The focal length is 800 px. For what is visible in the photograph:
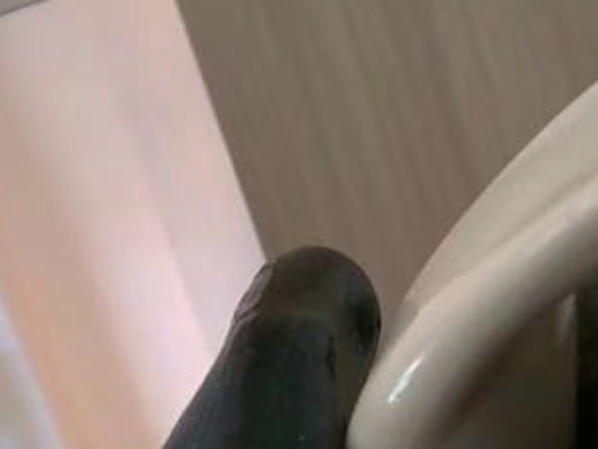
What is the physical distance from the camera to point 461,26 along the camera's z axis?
66.0 cm

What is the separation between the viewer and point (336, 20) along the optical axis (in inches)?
26.01

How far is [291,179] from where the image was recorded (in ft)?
2.219

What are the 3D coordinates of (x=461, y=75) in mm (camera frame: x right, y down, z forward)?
(135, -122, 664)

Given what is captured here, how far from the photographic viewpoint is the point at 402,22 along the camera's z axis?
2.165 ft

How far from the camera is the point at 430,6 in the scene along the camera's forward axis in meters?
0.657

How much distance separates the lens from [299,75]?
0.666 m

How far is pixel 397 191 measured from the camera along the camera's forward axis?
2.221 feet

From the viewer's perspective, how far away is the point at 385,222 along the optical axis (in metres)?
0.681

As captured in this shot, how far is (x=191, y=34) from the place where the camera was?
0.662 m
